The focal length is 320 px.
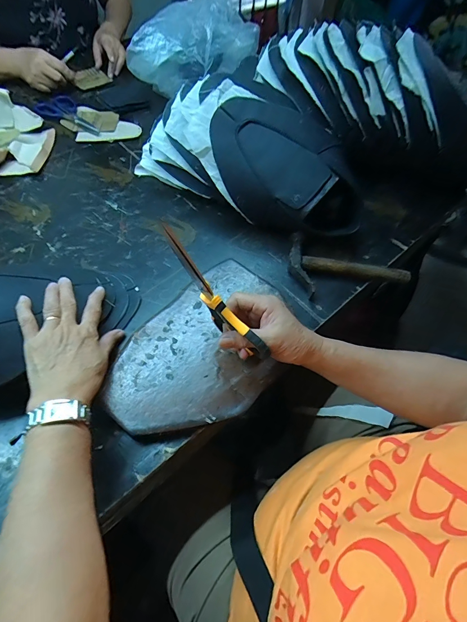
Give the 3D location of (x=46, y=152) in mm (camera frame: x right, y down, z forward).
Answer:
(-377, -319, 647)

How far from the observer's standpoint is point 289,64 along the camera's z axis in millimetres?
548

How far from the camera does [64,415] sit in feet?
0.986

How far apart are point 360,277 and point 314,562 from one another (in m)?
0.379

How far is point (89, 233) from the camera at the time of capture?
544mm

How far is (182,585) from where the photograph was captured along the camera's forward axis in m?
0.397

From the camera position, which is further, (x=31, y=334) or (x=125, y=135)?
(x=125, y=135)

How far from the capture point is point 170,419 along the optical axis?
0.366 metres

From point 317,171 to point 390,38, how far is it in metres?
0.279

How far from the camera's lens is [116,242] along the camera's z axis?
53.6 cm

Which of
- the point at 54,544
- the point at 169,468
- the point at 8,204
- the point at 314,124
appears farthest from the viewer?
the point at 8,204

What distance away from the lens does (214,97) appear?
491 mm

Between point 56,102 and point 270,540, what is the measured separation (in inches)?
36.92

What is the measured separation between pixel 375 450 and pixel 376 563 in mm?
139

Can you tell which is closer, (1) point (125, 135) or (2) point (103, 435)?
(2) point (103, 435)

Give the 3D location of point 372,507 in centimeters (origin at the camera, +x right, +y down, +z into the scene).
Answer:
(10.7, 15.2, 24.8)

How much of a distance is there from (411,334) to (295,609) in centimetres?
131.9

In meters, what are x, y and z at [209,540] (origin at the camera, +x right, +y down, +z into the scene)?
(-0.031, 0.298, 0.417)

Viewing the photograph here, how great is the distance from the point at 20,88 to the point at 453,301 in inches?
63.00

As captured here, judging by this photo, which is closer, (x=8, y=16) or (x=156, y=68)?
(x=156, y=68)

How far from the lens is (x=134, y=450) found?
1.209ft

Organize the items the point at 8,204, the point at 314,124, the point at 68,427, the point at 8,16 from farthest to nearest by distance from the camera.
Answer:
1. the point at 8,16
2. the point at 8,204
3. the point at 314,124
4. the point at 68,427

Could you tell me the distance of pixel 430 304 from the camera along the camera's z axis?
1.316 metres
